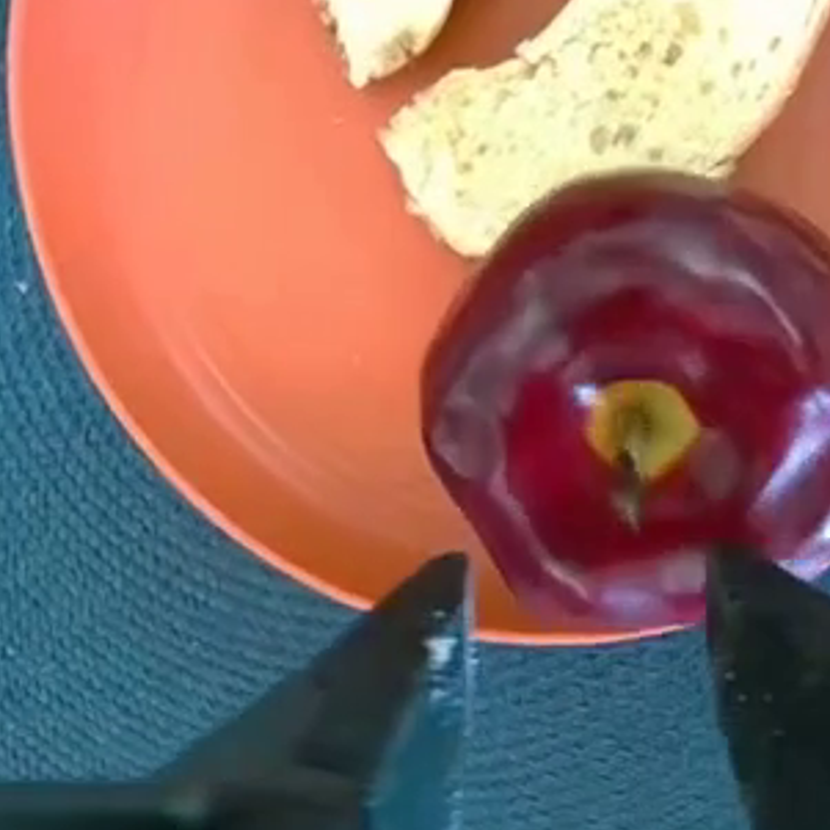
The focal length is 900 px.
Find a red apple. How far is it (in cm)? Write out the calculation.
Location: (654, 437)
Edge pixels: (656, 175), (656, 624)
Size in pixels = 624 - 175 = 449 px
Real size ≈ 6.0 cm
Distance = focal length · real size / size in pixels = 900 · 6.0 / 449 = 12.0 cm
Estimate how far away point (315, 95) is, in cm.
18.6
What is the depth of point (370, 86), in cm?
18.3
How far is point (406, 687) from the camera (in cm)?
6.8
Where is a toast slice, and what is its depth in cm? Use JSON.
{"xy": [621, 53], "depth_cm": 15.9}
